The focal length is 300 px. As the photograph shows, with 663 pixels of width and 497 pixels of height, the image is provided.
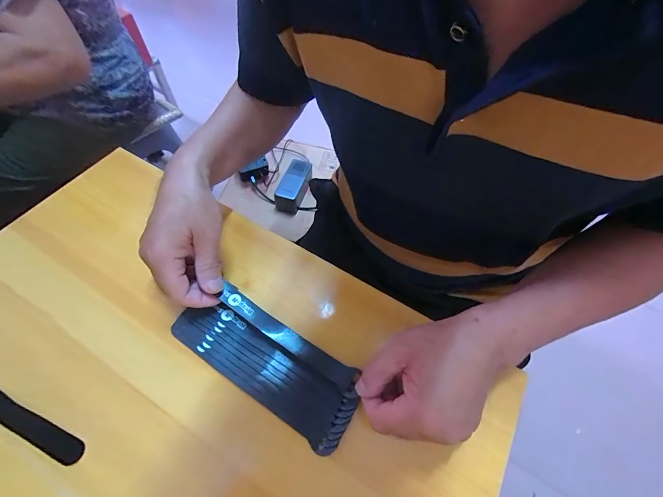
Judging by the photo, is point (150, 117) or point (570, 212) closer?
point (570, 212)

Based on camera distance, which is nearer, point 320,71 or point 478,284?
point 320,71

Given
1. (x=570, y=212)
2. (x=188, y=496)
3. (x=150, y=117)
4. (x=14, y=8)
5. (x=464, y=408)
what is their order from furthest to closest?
(x=150, y=117) > (x=14, y=8) > (x=570, y=212) > (x=188, y=496) > (x=464, y=408)

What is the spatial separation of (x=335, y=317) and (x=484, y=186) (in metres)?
0.240

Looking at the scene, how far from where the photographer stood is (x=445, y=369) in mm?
231

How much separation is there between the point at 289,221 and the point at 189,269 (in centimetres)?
42.5

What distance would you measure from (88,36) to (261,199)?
42.0cm

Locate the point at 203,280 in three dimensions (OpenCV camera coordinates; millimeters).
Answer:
(-127, 32, 298)

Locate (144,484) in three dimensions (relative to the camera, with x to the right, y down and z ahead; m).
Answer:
(-0.161, 0.203, 0.259)

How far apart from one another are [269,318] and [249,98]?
26.5cm

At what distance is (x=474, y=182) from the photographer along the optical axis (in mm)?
375

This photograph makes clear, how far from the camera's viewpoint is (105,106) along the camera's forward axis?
0.596 meters

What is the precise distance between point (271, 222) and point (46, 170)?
43.2 cm

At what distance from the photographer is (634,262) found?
26.2 cm

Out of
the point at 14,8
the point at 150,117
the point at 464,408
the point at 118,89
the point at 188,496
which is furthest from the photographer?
the point at 150,117

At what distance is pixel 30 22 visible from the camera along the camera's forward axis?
394 mm

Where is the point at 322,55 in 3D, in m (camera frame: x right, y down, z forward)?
(-0.008, -0.164, 0.255)

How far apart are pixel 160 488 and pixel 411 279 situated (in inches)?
14.24

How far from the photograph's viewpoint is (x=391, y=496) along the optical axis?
10.51 inches

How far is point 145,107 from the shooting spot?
0.678 meters

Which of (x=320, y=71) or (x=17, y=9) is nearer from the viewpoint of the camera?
(x=320, y=71)

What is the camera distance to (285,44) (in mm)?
280

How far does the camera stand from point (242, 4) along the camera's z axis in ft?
1.004
